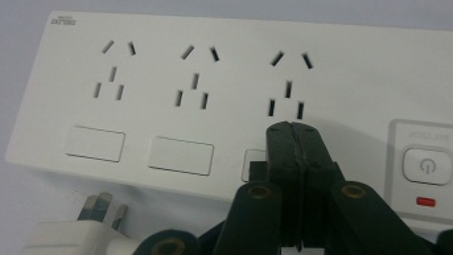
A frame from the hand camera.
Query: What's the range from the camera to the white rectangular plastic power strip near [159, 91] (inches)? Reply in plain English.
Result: The depth of the white rectangular plastic power strip near [159, 91] is 5 in.
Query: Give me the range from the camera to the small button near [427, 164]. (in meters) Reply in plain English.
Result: Relative to the camera, the small button near [427, 164] sits at a depth of 0.11 m.
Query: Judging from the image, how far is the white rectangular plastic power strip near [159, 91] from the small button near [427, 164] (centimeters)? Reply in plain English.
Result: The real-world distance between the white rectangular plastic power strip near [159, 91] and the small button near [427, 164] is approximately 12 cm.
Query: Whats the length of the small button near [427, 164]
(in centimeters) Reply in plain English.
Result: In real life, the small button near [427, 164] is about 2 cm long.
